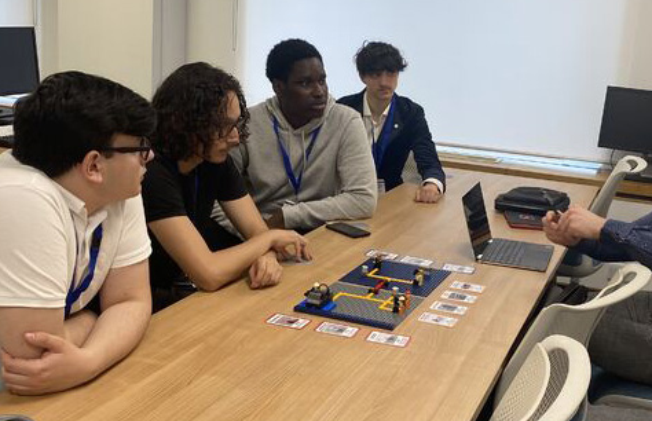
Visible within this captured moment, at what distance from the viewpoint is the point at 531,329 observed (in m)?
2.02

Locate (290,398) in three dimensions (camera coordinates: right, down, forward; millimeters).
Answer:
(-68, 367, 1674)

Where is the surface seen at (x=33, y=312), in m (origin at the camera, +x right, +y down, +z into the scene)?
(-0.54, 0.19, 1.60)

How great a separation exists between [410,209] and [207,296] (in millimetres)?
1396

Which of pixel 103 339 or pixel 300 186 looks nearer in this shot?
pixel 103 339

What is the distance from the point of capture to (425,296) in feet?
7.68

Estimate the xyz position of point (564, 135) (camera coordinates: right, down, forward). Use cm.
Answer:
(141, -44, 503)

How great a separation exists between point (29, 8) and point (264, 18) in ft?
5.97

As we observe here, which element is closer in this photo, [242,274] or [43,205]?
[43,205]

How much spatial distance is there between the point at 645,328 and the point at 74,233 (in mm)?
1647

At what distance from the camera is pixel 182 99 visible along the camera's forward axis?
7.92ft

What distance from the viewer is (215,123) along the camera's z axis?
243 cm

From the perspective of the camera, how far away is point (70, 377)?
163cm

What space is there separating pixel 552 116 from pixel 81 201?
12.5 ft

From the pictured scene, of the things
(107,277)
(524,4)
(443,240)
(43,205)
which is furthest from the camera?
(524,4)

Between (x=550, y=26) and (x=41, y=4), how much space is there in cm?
356

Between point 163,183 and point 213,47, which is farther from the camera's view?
point 213,47

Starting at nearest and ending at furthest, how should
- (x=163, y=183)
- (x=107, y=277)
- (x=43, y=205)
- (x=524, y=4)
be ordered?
(x=43, y=205) < (x=107, y=277) < (x=163, y=183) < (x=524, y=4)

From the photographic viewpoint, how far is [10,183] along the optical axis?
5.30 feet

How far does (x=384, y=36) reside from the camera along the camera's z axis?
533 cm

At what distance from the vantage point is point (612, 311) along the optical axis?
266 cm

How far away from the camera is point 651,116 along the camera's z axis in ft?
15.2

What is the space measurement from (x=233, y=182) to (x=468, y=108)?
2803 millimetres
